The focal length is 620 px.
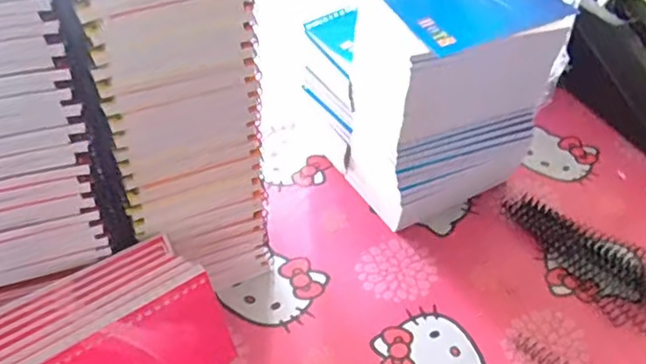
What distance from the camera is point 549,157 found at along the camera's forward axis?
0.601 meters

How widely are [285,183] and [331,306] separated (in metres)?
0.144

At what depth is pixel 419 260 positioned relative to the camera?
1.664 ft

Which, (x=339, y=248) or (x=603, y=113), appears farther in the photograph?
(x=603, y=113)

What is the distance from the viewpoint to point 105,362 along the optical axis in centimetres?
37.9

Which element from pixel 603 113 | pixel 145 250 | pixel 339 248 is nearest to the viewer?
pixel 145 250

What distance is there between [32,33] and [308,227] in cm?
26.9

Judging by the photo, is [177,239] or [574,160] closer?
[177,239]

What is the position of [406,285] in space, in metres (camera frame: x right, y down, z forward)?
(0.068, 0.083, 0.488)

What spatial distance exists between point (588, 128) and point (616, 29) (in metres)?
0.100

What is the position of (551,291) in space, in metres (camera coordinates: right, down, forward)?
(0.187, 0.089, 0.482)

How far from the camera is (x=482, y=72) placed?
46.5 centimetres

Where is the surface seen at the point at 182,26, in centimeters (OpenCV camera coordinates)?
(-7.4, -8.2, 35.2)

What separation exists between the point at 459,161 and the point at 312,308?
0.168 m

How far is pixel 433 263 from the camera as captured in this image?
0.505 meters

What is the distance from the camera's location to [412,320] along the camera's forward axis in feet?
1.519

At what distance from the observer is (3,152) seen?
0.351 m

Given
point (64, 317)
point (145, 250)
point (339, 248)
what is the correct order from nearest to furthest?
point (64, 317)
point (145, 250)
point (339, 248)

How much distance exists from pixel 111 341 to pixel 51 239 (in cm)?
7.2

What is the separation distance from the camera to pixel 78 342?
364 millimetres

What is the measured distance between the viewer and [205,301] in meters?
0.409

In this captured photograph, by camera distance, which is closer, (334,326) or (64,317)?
(64,317)

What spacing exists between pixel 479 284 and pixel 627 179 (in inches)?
8.07
